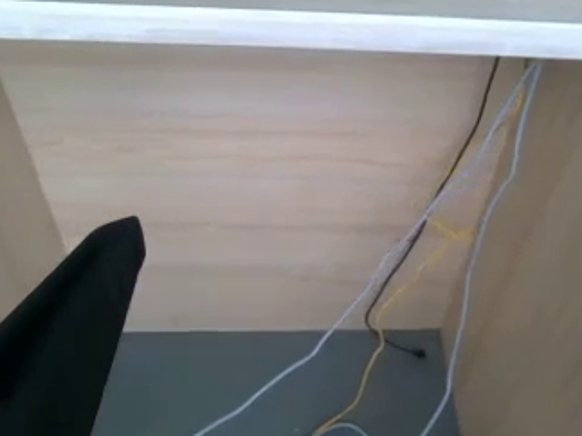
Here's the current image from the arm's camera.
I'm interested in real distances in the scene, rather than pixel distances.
> Tell me the distance between the spot at pixel (x=159, y=94) and the spot at pixel (x=199, y=125).
7.1 cm.
> what depth is the spot at pixel (x=182, y=285) at
115.4 cm.
> Say how far the spot at pixel (x=388, y=393) is from the spot at pixel (x=182, y=285).
45.3 cm.
> What is the Euclidean distance between the spot at pixel (x=318, y=400) and the spot at pixel (x=346, y=63)?
64.5 cm.
> What is the depth value of the spot at pixel (x=346, y=63)?
83.0 cm.
